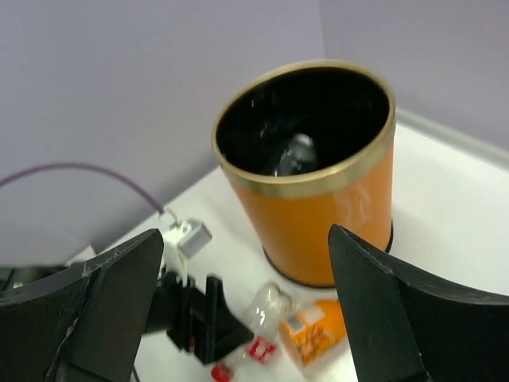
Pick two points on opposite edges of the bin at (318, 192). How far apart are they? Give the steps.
True size: about 19.3 cm
Edges: (244, 208), (394, 131)
Apparent size = sqrt((394 - 244)^2 + (208 - 131)^2) = 169 px
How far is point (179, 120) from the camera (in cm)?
66.6
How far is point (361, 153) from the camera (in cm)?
30.0
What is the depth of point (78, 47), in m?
0.50
